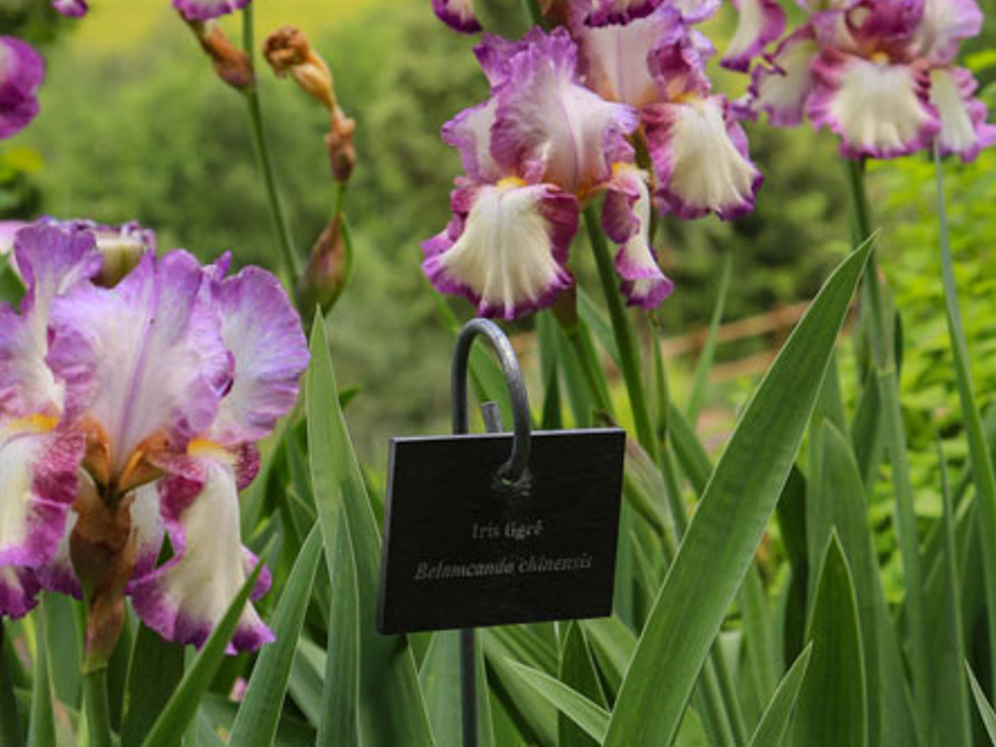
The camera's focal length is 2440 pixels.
Operator: Is the distance from the camera to the curved metal rod greater than the distance to the green flower stem at (893, 438)?
Robot: no
Operator: Please tell me the depth of the blade of grass at (351, 496) as seen from the camera. Measure in m.
Robot: 1.013m
Operator: Give me the depth of the purple and white iris flower at (126, 434). Measure in m.
Robot: 0.928m
Operator: In this image, is the spot at pixel (196, 371) over 0.65m away from the camera?
Robot: yes
Operator: Find the difference in distance from the camera, the spot at pixel (669, 151) versus the spot at pixel (478, 483). Measure in m.
Robot: 0.160m
